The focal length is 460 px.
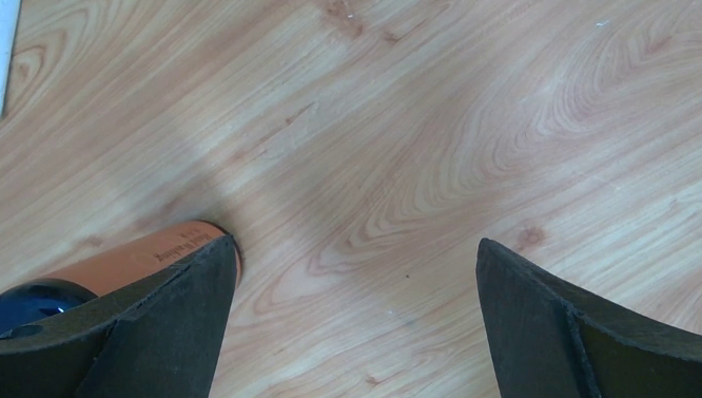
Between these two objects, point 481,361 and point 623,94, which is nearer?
point 623,94

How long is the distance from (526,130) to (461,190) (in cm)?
5.1

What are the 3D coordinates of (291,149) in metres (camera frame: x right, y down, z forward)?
(-0.036, -0.030, 0.274)

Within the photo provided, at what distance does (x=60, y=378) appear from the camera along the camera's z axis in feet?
0.202

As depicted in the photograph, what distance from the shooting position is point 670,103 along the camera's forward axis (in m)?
0.250

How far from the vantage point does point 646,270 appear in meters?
0.262

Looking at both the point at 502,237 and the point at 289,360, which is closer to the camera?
the point at 502,237

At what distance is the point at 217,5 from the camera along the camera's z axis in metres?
0.268

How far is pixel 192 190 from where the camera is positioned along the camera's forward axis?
283mm

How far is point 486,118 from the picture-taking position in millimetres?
261

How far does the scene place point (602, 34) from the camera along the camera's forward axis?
250 millimetres

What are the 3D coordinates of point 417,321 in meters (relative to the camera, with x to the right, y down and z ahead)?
(0.041, 0.075, 0.279)

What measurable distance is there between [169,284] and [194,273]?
0.010 m

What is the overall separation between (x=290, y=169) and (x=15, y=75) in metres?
0.184

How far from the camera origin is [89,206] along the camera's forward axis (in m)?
0.291

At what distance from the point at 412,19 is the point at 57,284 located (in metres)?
0.216

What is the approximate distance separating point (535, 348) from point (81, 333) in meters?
0.089

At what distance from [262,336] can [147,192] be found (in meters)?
0.116

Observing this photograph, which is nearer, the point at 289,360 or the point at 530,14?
the point at 530,14

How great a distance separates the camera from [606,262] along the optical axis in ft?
0.865

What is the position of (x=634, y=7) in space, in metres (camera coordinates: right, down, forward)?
(0.157, -0.106, 0.246)
